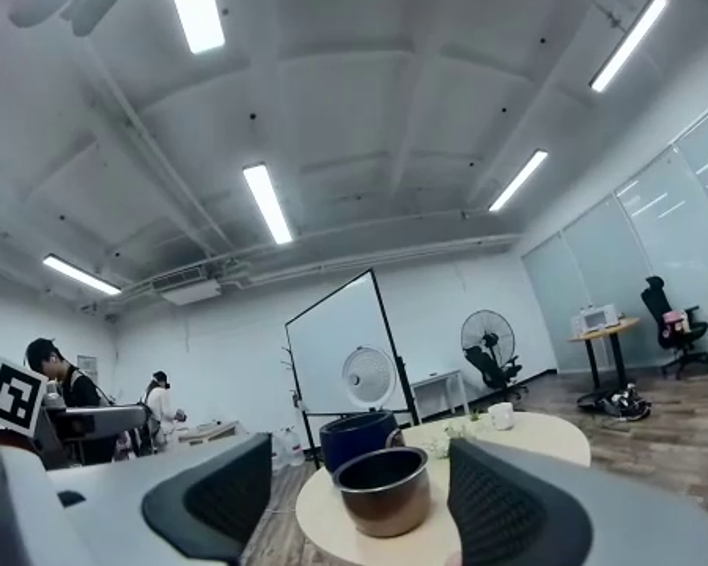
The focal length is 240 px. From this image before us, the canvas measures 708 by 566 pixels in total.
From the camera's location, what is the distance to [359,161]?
3205 mm

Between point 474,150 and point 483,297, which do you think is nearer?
point 474,150

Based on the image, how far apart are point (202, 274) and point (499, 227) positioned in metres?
5.319

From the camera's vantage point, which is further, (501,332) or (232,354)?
(232,354)

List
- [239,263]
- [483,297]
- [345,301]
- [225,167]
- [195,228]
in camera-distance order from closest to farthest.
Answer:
[345,301] → [225,167] → [195,228] → [239,263] → [483,297]

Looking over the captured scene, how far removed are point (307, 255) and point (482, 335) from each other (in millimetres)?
2941

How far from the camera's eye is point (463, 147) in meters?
3.222

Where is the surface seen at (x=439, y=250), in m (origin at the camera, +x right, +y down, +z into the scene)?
(1.453, -0.575, 3.947)

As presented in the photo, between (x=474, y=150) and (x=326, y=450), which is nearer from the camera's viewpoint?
(x=326, y=450)

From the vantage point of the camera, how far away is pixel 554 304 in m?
3.444

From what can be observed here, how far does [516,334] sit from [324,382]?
149.52 inches

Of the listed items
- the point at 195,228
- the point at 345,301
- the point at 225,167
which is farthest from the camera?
the point at 195,228

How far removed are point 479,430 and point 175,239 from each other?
4.238 metres

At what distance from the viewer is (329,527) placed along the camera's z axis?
39.2cm

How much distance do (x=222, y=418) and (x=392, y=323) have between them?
3.215 meters

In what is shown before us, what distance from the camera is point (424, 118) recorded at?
273.4 centimetres

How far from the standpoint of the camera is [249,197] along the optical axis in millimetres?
3161

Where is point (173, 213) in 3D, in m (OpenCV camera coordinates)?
(-2.229, -0.946, 2.579)

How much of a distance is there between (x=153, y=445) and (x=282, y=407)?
1.860 meters

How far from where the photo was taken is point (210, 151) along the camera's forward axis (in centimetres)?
234.4

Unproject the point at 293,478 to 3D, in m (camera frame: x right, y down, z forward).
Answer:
(-0.754, 2.304, 2.195)

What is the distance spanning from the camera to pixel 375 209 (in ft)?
14.133

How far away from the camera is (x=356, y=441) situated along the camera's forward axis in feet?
2.011
